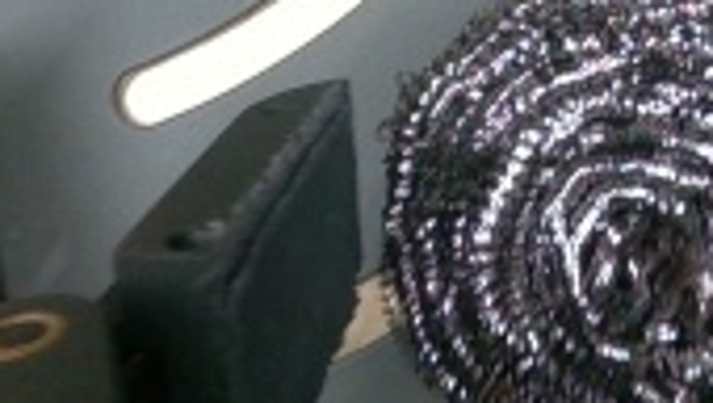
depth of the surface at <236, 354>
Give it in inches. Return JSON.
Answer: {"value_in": 2.8}
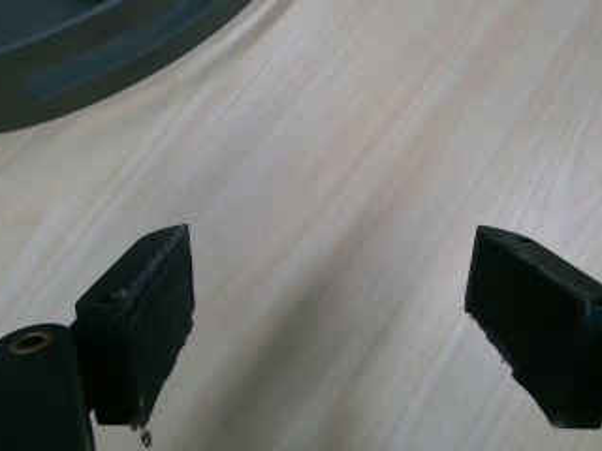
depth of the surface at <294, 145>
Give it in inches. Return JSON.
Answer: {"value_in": 6.7}
